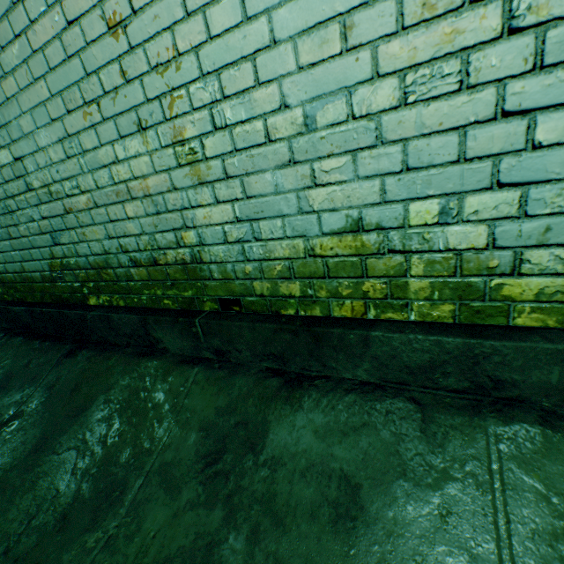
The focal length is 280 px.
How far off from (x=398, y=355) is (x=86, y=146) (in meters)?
1.81

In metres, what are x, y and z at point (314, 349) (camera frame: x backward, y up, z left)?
(-1.22, -0.29, -0.14)

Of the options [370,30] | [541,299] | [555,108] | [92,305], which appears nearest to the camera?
[555,108]

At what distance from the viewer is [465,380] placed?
99 centimetres

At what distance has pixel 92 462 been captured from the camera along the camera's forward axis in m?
1.33

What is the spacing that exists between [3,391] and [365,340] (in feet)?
8.20

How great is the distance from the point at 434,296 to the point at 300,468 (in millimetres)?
789

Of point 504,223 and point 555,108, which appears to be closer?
point 555,108

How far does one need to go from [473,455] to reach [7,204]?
3029 millimetres

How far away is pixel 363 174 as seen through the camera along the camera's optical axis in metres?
0.97

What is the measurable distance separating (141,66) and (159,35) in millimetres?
148

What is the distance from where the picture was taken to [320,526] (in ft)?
2.92

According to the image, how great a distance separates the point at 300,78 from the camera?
3.08ft

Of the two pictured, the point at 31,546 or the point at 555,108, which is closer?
the point at 555,108

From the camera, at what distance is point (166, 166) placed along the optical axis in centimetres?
131

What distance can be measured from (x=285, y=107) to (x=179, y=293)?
111 cm

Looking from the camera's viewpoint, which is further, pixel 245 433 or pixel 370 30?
pixel 245 433

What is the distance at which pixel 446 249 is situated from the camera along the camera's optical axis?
0.96 meters

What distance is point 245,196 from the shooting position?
120cm

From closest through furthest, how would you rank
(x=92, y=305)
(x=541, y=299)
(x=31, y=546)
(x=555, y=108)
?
(x=555, y=108) < (x=541, y=299) < (x=31, y=546) < (x=92, y=305)

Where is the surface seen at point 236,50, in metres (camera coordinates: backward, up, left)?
(-0.99, 0.81, 0.16)

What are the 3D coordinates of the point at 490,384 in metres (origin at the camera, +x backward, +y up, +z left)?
(-0.96, -0.35, -0.71)

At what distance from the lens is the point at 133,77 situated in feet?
3.94
